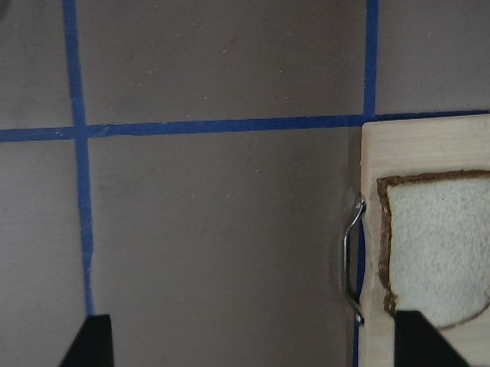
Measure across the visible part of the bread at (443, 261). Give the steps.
Actual span ≈ 13.5 cm
Endpoints: (442, 173), (444, 326)
Span in the image = √((444 − 442)² + (326 − 173)²) = 153 px
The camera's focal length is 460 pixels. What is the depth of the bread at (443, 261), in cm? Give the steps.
Distance from the camera = focal length × actual span ÷ span in the image = 460 × 13.5 ÷ 153 = 40.6 cm
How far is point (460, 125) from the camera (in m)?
0.380
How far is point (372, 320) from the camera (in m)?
0.407
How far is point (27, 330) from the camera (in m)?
0.398
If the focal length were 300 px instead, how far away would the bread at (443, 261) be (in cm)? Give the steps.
Distance from the camera = focal length × actual span ÷ span in the image = 300 × 13.5 ÷ 153 = 26.5 cm
